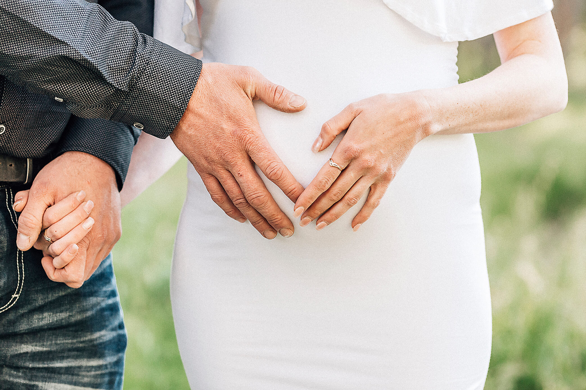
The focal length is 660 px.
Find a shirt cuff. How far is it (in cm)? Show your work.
Position in the image: (160, 91)
Edge pixels: (138, 127), (184, 54)
Span in the image = sqrt((184 - 138)**2 + (127 - 54)**2) = 86 px
True span ~ 9.5 cm
Depth = focal length * true span / span in the image = 660 * 9.5 / 86 = 72.9 cm
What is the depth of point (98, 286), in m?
0.914
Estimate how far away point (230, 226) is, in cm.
82.9
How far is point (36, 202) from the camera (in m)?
0.792
